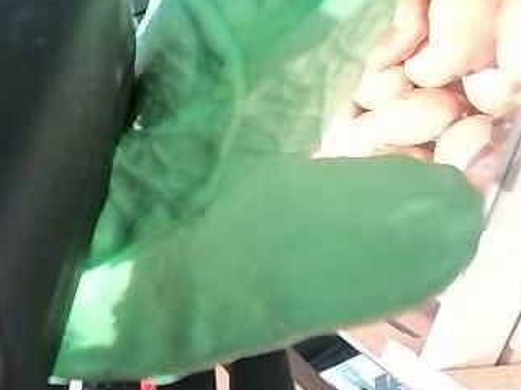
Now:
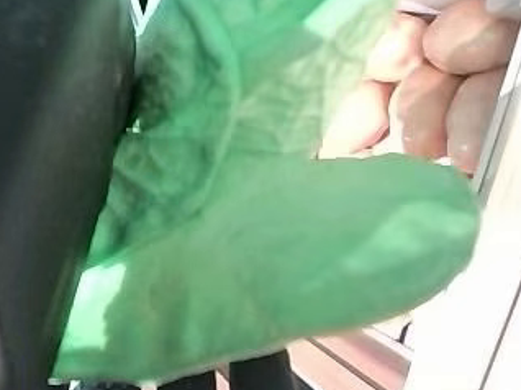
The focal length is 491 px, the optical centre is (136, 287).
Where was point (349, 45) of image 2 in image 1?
moved
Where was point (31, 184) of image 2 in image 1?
on the gripper
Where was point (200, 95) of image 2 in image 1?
moved
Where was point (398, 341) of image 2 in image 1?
hidden
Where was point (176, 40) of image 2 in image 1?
moved
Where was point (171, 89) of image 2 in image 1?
moved
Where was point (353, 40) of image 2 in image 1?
moved
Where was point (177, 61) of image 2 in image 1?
moved
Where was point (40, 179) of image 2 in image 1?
on the gripper
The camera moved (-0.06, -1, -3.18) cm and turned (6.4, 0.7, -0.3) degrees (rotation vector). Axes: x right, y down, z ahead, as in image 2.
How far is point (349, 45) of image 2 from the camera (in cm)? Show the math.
Match in image 1: it moved, so can't triangulate
Depth ≈ 9.2 cm
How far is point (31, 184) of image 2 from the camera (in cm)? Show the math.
Match in image 1: it moves with the camera, so can't triangulate
Depth ≈ 6.1 cm
